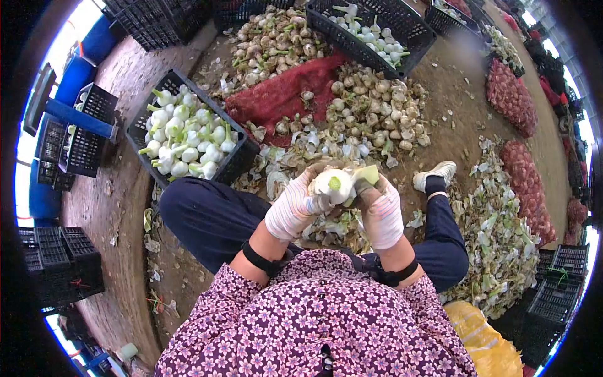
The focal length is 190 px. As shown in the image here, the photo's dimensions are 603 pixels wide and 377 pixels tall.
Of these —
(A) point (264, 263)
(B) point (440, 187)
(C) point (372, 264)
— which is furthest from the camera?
(B) point (440, 187)

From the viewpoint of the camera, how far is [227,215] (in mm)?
361

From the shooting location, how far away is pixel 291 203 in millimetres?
301

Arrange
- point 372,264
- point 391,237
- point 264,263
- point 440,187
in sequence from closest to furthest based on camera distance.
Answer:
1. point 391,237
2. point 372,264
3. point 264,263
4. point 440,187

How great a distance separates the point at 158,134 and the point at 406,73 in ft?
2.901

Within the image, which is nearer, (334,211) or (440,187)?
(334,211)

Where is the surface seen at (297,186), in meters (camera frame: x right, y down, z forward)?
(-0.021, 0.002, 0.315)

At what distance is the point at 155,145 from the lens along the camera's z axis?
468mm

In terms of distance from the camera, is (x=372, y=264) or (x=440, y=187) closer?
(x=372, y=264)

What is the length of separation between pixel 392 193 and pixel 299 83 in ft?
2.003

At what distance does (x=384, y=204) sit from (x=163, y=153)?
0.574 meters

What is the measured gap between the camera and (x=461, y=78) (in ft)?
2.630

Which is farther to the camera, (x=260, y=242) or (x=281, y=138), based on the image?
(x=281, y=138)

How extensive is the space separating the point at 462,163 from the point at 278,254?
93.1 centimetres

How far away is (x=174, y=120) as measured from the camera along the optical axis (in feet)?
1.546

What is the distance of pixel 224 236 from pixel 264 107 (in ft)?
1.712

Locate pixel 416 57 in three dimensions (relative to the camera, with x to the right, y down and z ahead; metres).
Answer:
(0.428, -0.518, 0.568)

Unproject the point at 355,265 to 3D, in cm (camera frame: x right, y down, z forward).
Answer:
(9.5, 16.7, 37.5)

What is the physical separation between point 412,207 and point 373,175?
1.798 feet

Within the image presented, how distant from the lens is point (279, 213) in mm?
305

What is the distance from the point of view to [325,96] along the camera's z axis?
0.745 meters

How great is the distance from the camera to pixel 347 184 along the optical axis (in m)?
0.292

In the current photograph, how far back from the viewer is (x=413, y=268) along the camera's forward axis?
29.3 cm
